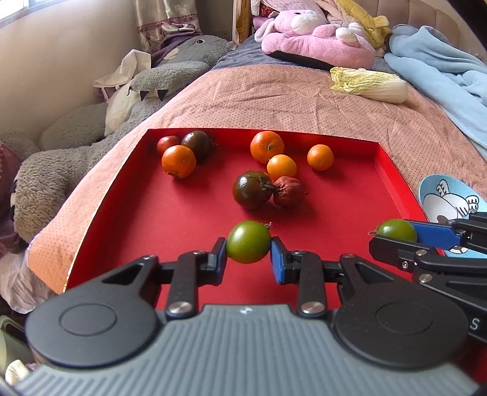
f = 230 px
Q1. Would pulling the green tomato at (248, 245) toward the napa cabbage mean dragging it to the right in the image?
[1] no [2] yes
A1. [2]

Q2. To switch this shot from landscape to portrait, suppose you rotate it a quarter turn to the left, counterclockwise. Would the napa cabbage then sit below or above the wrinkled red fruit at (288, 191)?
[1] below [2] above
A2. [2]

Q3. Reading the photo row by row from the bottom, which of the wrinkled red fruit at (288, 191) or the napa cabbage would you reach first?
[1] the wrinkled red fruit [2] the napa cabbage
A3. [1]

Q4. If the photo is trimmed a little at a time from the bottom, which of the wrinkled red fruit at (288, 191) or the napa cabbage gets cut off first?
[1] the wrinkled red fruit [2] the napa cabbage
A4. [1]

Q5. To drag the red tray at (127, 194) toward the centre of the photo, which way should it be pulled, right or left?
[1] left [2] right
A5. [2]

